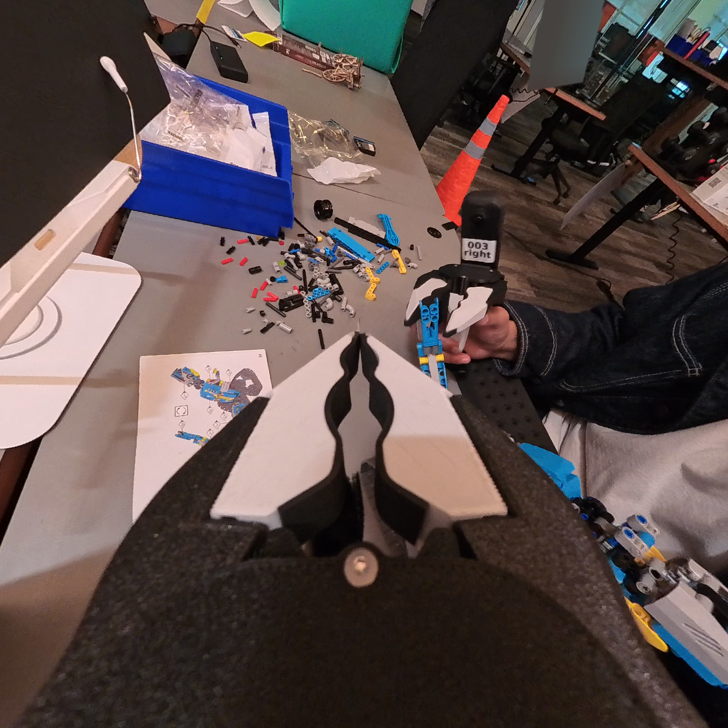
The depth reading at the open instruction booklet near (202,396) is 326 mm.
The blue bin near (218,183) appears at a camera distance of 401 mm.
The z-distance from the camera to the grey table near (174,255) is 409 mm.
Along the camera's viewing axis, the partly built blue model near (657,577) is 185 mm out.
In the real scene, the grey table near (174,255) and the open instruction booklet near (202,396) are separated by 210 mm, point to point.
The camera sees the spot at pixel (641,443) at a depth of 389 mm.
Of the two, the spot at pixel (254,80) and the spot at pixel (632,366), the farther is the spot at pixel (254,80).
